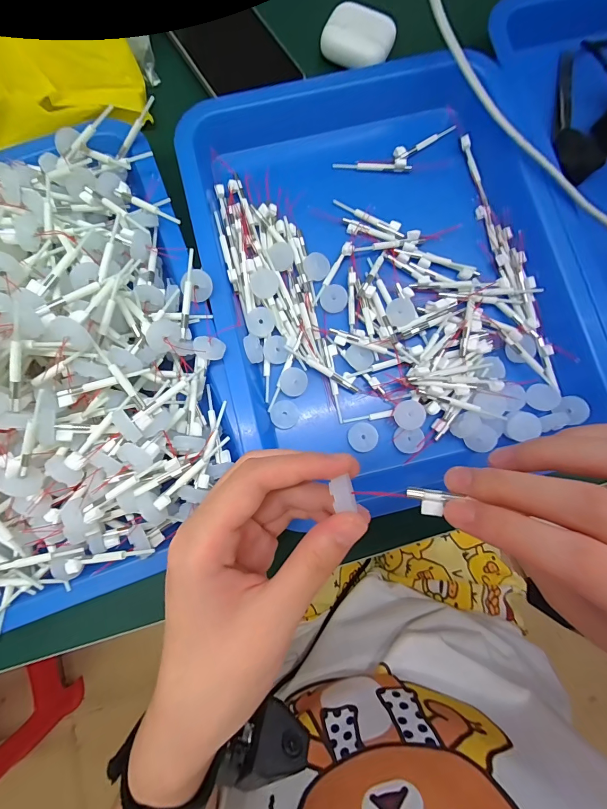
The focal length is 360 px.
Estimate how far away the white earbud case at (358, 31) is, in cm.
30.3
